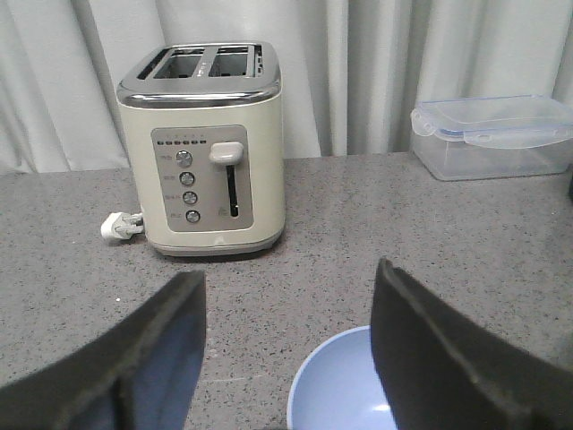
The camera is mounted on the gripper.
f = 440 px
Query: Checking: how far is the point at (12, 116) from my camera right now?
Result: roughly 63.6 centimetres
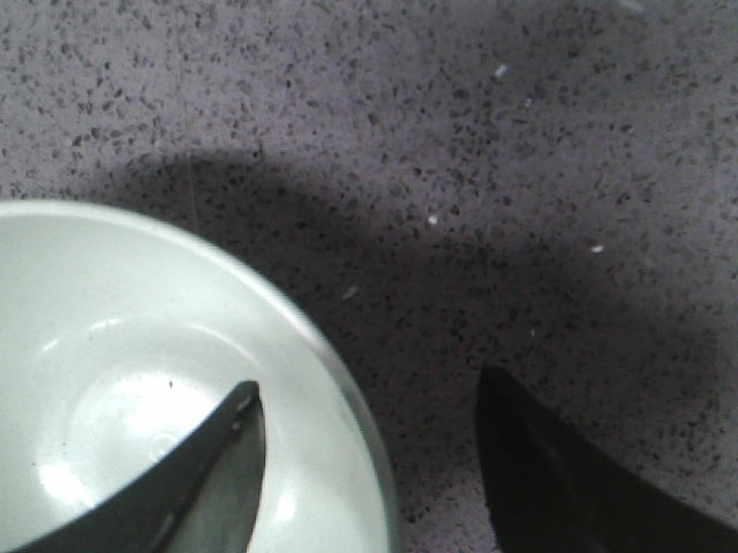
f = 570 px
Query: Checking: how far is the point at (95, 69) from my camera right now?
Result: roughly 15.9 centimetres
